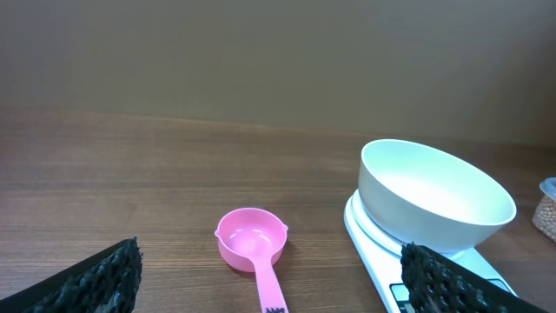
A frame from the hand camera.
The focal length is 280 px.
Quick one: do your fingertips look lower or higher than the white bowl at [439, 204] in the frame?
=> lower
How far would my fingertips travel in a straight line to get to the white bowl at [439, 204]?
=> 36.2 cm
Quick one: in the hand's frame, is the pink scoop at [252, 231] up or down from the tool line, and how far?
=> 15.3 cm down
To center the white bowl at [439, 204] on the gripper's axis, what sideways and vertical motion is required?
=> 21.9 cm to the right, then 15.4 cm down
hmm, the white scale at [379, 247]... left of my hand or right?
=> right
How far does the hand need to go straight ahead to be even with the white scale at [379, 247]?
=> 17.0 cm
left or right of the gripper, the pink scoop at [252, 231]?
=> left
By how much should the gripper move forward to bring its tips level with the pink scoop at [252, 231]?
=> 18.9 cm
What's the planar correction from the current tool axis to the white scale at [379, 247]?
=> 11.4 cm to the right, then 15.9 cm down
